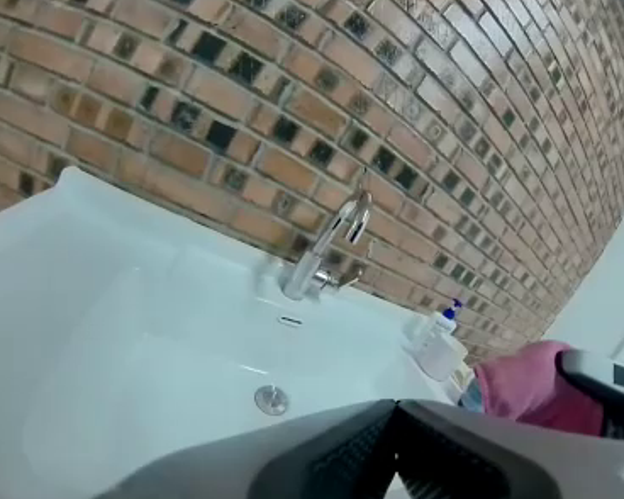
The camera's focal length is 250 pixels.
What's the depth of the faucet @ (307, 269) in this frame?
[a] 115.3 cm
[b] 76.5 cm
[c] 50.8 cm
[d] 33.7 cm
[c]
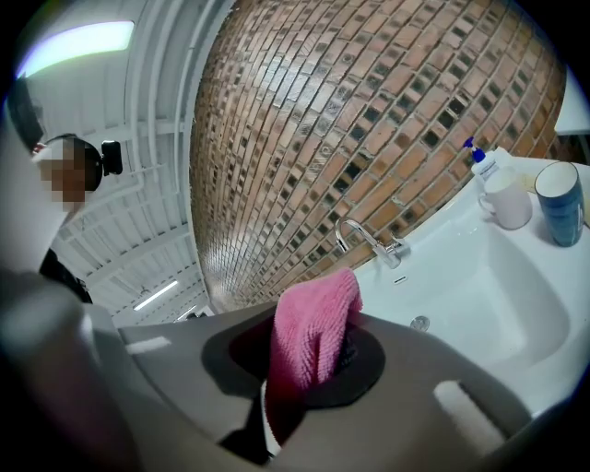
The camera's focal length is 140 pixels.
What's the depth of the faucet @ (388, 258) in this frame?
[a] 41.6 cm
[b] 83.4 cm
[a]
